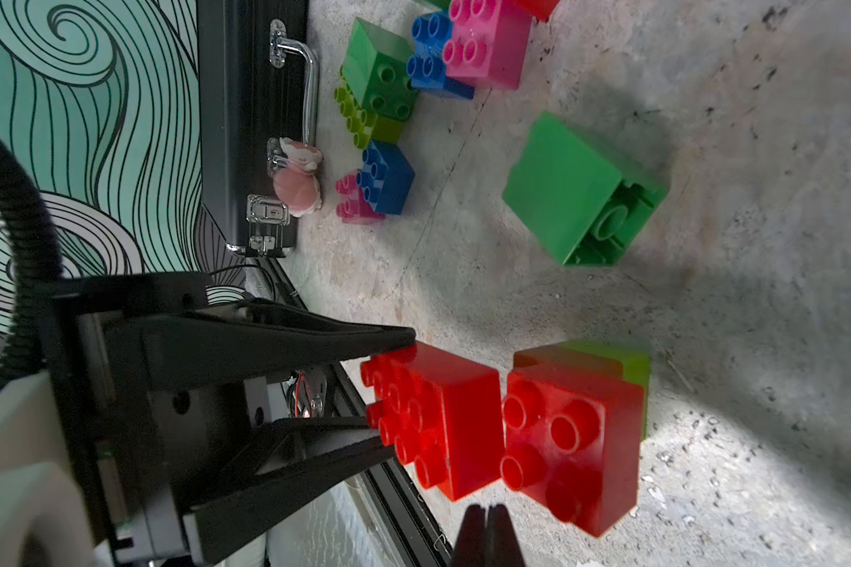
<question>What is the current distance between the fingertips and the green brick @ (x=581, y=194)?</question>
<answer>91 millimetres</answer>
